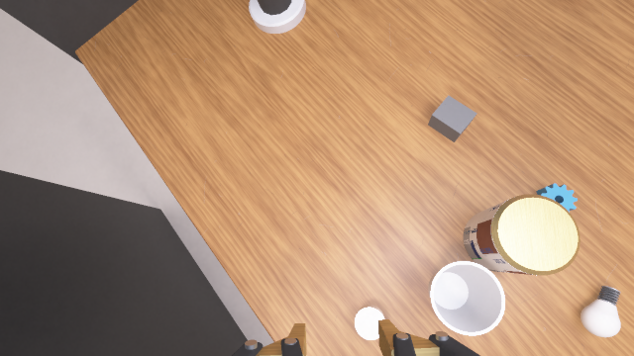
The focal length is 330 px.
Which lies at a shorter distance from the camera: the block @ column 451, row 119 or the can @ column 523, row 236? Reply in plain English.
Going with the can.

How far are the cap @ column 369, row 321 and the bulb @ column 602, row 313 from each other? Reply in plain English.
About 242 mm, straight-line.

Along the viewing direction, how far away is the cap @ column 369, row 321? Reply in plain English.
Close to 383 mm.

